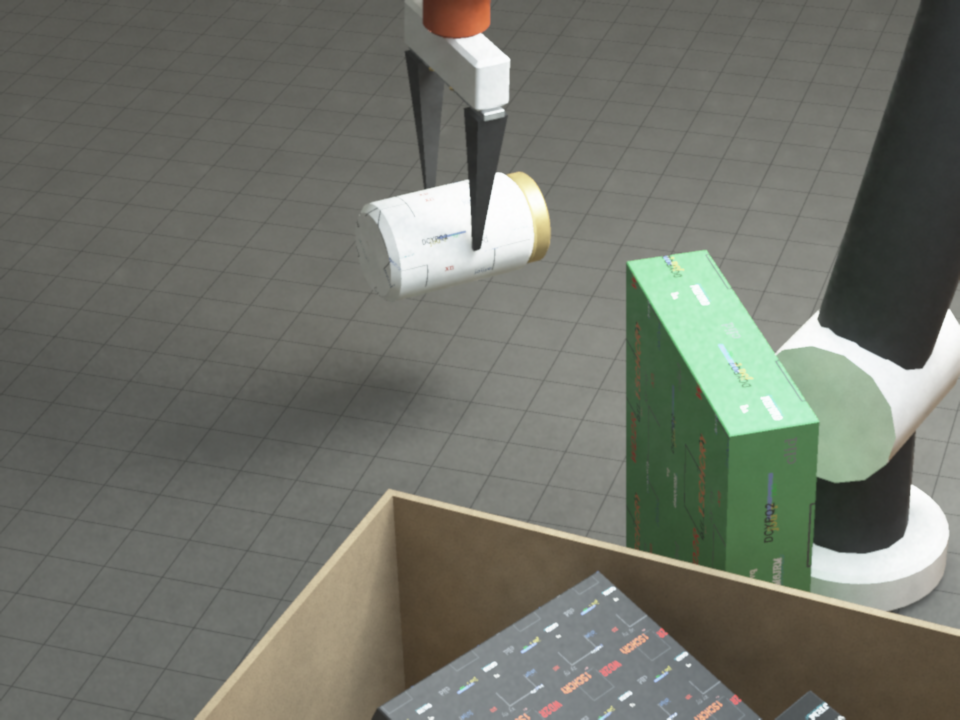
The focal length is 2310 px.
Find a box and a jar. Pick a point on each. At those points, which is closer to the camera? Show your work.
Box: at (713, 430), depth ≈ 135.7 cm
Jar: at (440, 237), depth ≈ 173.1 cm
Compare the depths: 135.7 < 173.1
Answer: box
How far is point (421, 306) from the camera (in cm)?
203.5
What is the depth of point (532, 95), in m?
2.39
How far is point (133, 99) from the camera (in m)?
2.42
